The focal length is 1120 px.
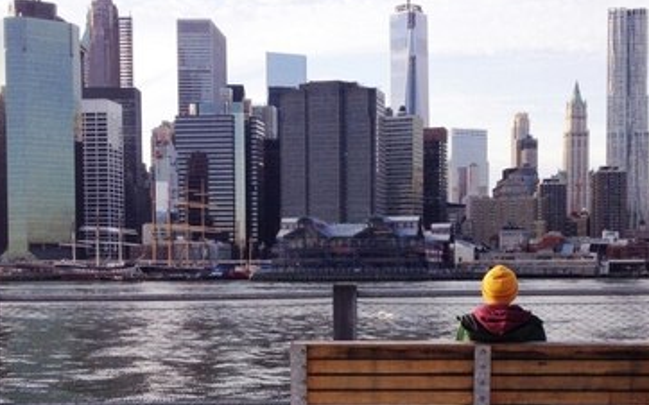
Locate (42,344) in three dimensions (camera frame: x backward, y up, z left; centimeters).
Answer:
(-3783, -478, 941)

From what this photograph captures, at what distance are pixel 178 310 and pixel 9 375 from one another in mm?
25274

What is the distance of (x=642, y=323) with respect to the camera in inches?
1784

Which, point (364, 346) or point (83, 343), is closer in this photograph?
point (364, 346)

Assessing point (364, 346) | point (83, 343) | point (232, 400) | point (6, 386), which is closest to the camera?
point (364, 346)

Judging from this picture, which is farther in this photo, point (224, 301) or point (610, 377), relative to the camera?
point (224, 301)

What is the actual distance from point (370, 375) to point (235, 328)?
36.8 meters

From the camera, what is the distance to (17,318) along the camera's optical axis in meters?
54.8

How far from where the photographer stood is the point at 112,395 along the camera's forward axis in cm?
2248

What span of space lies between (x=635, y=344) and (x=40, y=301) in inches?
223

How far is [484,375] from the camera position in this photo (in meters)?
6.24

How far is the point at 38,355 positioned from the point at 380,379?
28.9m

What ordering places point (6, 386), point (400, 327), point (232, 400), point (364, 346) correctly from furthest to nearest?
1. point (400, 327)
2. point (6, 386)
3. point (232, 400)
4. point (364, 346)

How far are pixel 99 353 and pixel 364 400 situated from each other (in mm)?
28002

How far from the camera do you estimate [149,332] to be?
42.6 metres

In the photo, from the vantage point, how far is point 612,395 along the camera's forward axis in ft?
20.3

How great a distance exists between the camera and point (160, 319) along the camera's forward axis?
49.5m

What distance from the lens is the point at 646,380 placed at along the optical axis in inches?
244

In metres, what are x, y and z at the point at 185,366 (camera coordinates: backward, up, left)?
(-27.63, -4.04, 3.41)

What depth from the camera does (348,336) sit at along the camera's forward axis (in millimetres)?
9218

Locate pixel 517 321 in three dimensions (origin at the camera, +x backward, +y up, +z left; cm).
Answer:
(-676, -73, -118)

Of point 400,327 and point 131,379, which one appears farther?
point 400,327

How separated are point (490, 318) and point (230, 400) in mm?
3062
